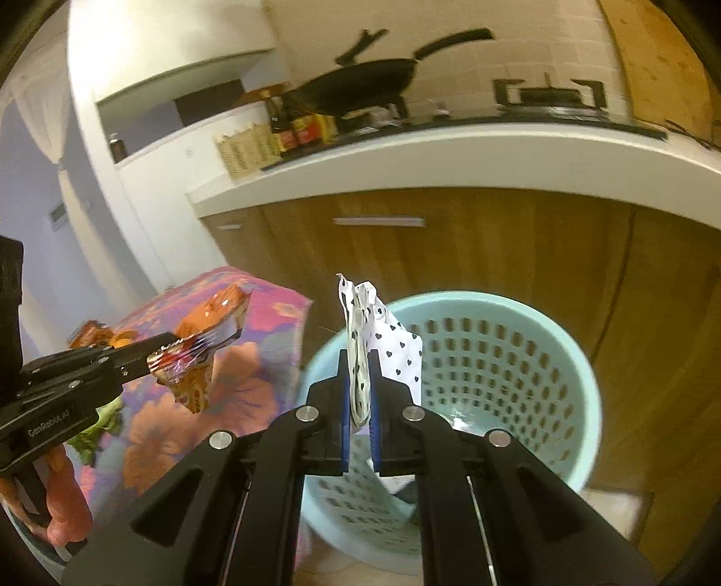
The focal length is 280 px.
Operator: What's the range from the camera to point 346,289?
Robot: roughly 14.5 cm
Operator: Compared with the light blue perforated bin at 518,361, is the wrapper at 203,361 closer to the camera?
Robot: yes
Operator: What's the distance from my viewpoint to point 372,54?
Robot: roughly 65.4 cm
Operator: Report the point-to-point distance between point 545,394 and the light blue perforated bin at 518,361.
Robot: roughly 5.1 cm
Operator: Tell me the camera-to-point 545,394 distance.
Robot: roughly 22.4 cm
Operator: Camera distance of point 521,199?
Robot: roughly 22.1 cm
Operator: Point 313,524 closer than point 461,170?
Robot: yes
